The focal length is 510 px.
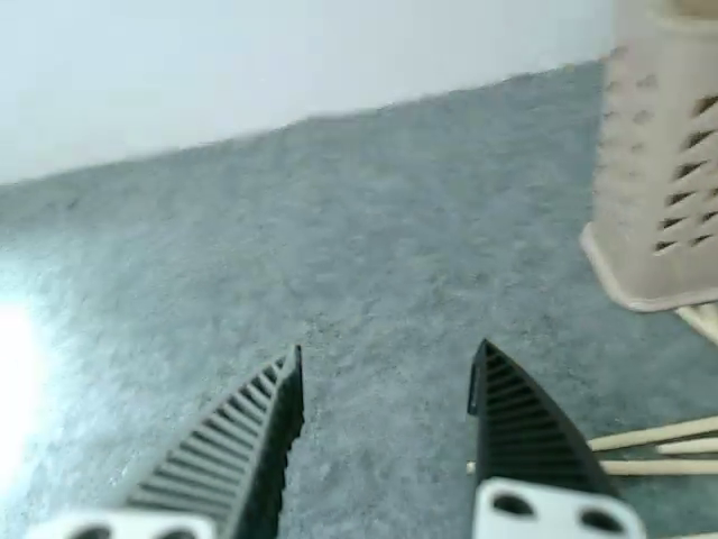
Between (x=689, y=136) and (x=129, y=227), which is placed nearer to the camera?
(x=689, y=136)

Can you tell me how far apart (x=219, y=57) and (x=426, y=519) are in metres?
0.342

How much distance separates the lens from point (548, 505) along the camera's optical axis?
0.073m

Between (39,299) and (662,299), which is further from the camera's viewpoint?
(39,299)

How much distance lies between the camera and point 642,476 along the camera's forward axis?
8.29 inches

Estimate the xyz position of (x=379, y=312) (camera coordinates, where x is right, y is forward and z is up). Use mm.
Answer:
(19, 273, -28)

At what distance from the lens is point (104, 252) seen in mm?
329

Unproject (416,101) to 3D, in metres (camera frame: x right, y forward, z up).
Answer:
(0.052, 0.371, 0.115)

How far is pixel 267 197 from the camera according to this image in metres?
0.338

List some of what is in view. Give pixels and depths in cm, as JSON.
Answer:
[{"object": "basket", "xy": [662, 181], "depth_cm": 20.5}]

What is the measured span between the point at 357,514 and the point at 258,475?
5.93 inches

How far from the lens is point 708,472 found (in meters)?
0.208

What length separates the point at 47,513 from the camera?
0.240 m

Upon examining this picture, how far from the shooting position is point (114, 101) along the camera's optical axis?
41.5 cm

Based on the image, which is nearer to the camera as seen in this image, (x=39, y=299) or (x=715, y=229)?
(x=715, y=229)

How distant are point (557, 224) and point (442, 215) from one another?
64 millimetres

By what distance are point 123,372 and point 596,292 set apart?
252 millimetres

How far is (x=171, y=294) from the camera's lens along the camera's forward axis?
297 mm
